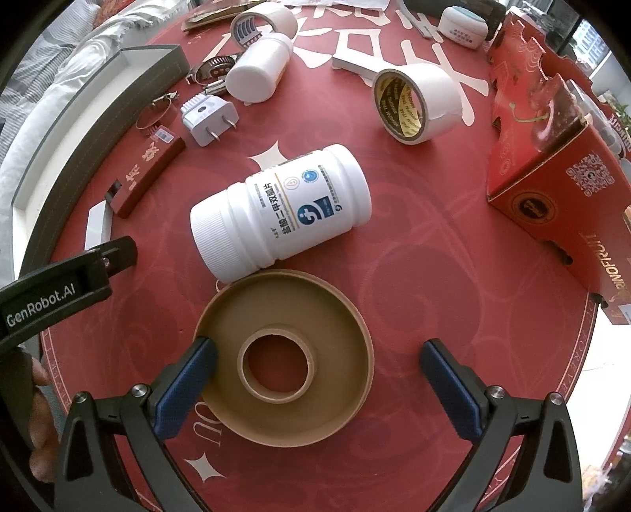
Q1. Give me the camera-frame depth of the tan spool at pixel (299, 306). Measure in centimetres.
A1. 10.9 cm

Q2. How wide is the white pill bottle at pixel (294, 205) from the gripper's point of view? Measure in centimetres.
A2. 3.5 cm

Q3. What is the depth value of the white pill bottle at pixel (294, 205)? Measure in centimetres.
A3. 8.5 cm

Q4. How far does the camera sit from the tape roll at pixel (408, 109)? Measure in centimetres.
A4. 12.6 cm

